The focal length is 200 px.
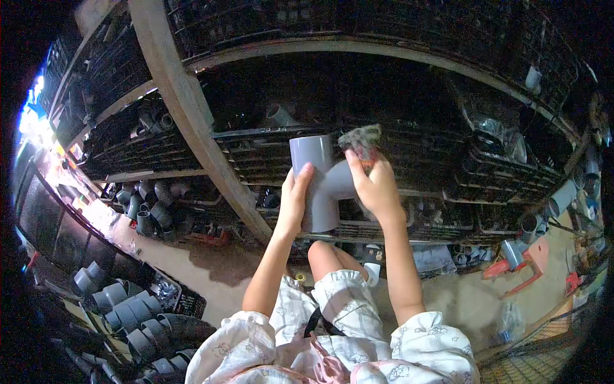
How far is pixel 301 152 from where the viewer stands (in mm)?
289

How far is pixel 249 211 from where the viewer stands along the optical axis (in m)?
0.72

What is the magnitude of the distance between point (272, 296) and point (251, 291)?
42 millimetres

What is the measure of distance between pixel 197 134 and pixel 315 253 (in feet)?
1.61

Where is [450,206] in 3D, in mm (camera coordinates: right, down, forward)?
(543, 58, 669)

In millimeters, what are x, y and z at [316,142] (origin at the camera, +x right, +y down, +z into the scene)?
(0, -74, 287)

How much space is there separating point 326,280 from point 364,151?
1.281 ft

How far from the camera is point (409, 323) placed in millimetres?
230

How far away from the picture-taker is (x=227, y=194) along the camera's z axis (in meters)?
0.66

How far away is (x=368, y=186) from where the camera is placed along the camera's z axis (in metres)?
0.26

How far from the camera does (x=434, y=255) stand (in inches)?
31.81

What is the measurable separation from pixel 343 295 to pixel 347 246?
48.4 cm

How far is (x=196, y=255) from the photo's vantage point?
3.639ft

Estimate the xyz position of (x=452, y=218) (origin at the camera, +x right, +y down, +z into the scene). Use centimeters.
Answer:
(56.9, 11.0, 67.5)

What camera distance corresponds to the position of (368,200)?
26.4 centimetres

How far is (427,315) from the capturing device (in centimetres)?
21.9
